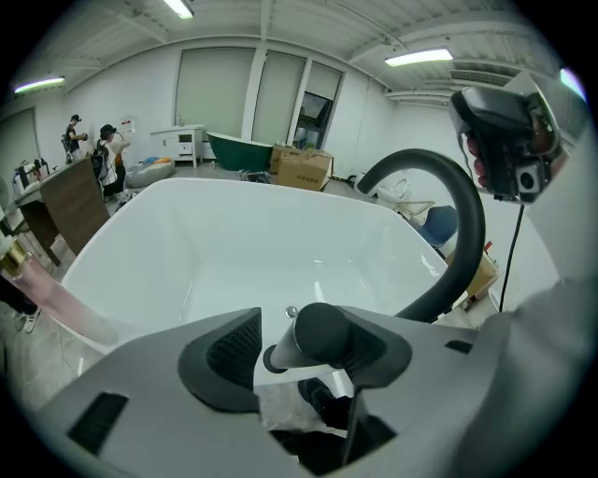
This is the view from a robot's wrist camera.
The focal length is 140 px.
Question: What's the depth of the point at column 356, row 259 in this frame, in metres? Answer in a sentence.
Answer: The camera sees the point at column 356, row 259 at a depth of 1.062 m.

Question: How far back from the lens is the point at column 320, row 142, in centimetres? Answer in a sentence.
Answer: Seen from the camera, the point at column 320, row 142 lies at a depth of 292.8 cm.

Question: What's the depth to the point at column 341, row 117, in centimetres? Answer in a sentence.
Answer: The camera is separated from the point at column 341, row 117 by 248.4 cm.

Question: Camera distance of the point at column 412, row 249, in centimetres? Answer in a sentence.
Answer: The range from the camera to the point at column 412, row 249 is 71.4 cm.

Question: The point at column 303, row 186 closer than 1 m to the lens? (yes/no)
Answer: no

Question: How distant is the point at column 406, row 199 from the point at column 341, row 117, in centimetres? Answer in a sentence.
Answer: As the crow flies, the point at column 341, row 117 to the point at column 406, row 199 is 230.9 cm.

